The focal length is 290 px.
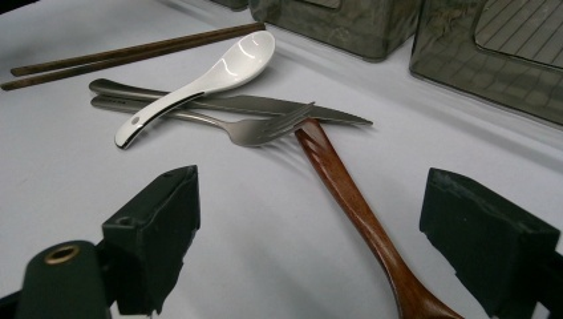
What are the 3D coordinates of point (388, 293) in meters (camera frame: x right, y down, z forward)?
(0.043, 0.054, 0.115)

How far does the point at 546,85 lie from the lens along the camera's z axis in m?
0.149

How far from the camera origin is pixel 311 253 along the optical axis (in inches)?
5.15

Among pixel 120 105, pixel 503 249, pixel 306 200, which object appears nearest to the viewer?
pixel 503 249

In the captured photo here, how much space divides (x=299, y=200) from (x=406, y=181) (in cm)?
5.6

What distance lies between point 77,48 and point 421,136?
1.136 feet

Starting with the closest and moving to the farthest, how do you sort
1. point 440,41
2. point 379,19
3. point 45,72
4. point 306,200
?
1. point 306,200
2. point 440,41
3. point 379,19
4. point 45,72

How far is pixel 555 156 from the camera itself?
143 mm

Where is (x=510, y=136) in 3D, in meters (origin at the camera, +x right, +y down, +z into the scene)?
(0.124, -0.013, 0.155)

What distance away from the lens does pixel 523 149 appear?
0.148 m

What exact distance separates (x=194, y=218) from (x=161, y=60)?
8.77 inches

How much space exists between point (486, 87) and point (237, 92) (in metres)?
0.161

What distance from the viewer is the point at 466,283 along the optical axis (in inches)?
2.92

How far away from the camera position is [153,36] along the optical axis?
299 millimetres

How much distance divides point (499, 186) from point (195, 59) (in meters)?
0.239

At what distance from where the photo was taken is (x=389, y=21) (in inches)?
7.64

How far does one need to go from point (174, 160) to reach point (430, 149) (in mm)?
150

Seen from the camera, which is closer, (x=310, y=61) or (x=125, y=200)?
(x=125, y=200)

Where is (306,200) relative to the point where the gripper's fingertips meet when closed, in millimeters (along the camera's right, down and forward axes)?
(4, 14, 36)

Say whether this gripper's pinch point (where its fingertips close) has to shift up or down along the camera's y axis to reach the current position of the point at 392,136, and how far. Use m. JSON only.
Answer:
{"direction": "up", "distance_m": 0.020}

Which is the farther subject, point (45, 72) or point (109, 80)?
point (45, 72)

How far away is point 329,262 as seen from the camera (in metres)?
0.127

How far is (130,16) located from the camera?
34.3 centimetres

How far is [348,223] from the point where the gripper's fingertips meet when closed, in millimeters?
41

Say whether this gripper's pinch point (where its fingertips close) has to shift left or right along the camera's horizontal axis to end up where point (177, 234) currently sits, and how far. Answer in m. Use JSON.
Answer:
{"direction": "left", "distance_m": 0.036}

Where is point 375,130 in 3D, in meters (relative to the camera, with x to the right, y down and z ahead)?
(0.056, -0.017, 0.172)

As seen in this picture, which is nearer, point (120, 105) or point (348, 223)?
point (348, 223)
